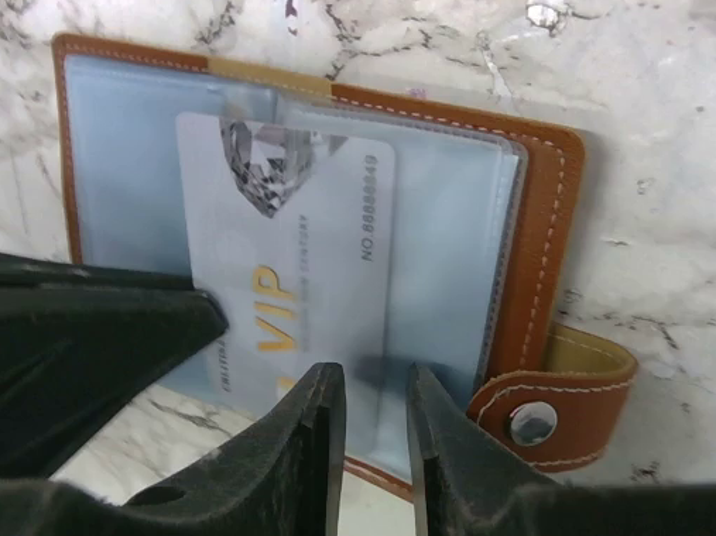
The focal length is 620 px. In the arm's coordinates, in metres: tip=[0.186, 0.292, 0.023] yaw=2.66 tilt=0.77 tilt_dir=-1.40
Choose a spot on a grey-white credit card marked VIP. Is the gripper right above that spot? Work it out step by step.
Grey-white credit card marked VIP: pixel (287, 191)
Going straight down, the gripper lands at: (383, 374)
Gap right in the image ~ -0.021 m
Gap up in the image ~ 0.044 m
Image right, in the arm's axes = (cos(yaw), sin(yaw)) = (cos(2.66), sin(2.66)) = (-0.886, 0.463)
Image up, in the arm's axes = (-sin(yaw), cos(yaw)) = (-0.463, -0.886)
Move = gap right * image right + gap up * image up = -0.021 * (-0.886, 0.463) + 0.044 * (-0.463, -0.886) = (-0.002, -0.049) m
New position = tip + move = (0.186, 0.292) + (-0.002, -0.049) = (0.184, 0.243) m
Distance to move = sqrt((-0.002)**2 + (-0.049)**2) = 0.049 m
Lined up (within 0.02 m)? 0.049 >= 0.02, so no
